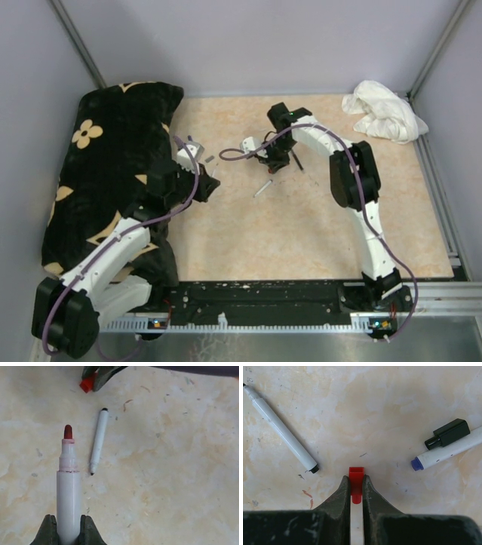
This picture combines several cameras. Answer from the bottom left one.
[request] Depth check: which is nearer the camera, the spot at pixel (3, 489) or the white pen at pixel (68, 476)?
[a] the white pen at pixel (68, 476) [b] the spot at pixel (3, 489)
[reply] a
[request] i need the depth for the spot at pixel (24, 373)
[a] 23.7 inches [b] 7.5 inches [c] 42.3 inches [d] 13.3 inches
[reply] d
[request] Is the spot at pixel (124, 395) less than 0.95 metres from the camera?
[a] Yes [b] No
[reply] a
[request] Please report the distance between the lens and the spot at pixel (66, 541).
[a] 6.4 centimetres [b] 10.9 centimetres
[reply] b
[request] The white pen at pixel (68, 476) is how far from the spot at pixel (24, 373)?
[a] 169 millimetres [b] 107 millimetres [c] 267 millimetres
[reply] c
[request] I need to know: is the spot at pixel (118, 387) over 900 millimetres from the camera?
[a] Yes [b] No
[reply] b
